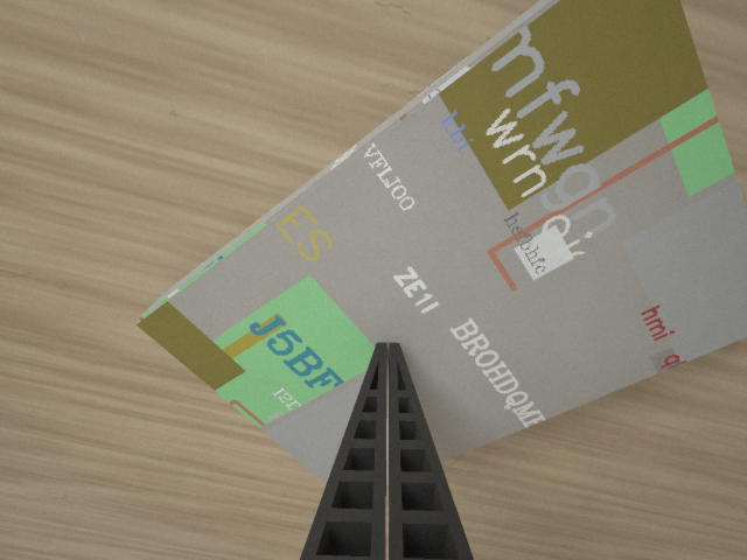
To center the point at x=15, y=484 on the tool axis, the gripper moves 8 in to the left and 5 in down.
Seen from the wrist camera, the book is offset from the fingertips by 1 in to the right.
Relative to my fingers, the point at x=197, y=237 is on my left.
Aligning the fingers with the point at x=58, y=162, as seen in the wrist camera, takes a vertical move of 2 in up.
Along where the gripper points, the separation between its tips and the point at x=197, y=237 is 1 in.
To grasp the point at x=58, y=162, the jaws have to slide left.
Only counting the approach direction, the point at x=58, y=162 is forward of the fingertip plane by 1 in.
